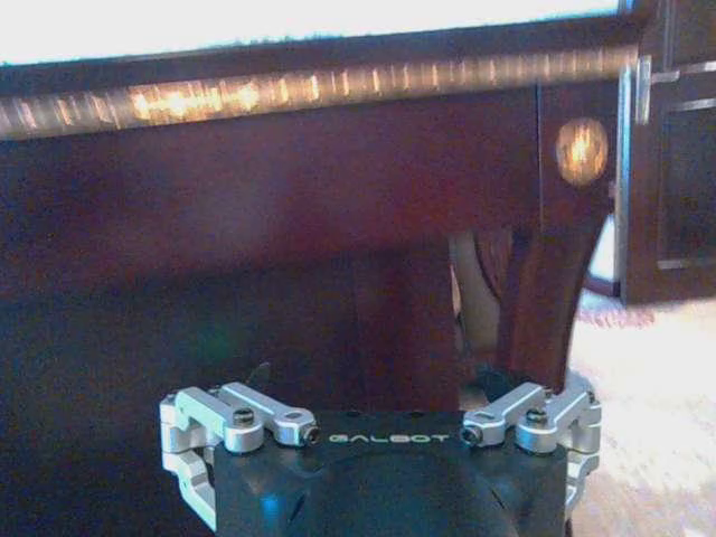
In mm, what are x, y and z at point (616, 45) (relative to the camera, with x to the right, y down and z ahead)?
(204, -175, 338)

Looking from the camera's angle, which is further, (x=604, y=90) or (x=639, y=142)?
(x=639, y=142)

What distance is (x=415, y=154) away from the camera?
0.332 meters

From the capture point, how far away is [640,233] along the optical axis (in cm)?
178.5

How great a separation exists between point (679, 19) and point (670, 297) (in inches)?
41.92

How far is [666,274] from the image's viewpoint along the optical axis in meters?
1.810

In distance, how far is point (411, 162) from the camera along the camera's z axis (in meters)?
0.332

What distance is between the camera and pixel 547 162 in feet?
1.199

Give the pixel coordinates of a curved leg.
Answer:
(547, 302)

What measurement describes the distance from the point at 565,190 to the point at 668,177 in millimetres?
1759

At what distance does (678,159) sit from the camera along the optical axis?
170.7 cm

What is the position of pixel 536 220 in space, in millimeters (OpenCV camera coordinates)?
(156, -43, 374)

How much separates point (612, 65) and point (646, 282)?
1.814m

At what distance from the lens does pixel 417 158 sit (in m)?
0.332

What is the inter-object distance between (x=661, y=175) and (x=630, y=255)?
33.6 cm

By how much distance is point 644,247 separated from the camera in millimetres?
1796
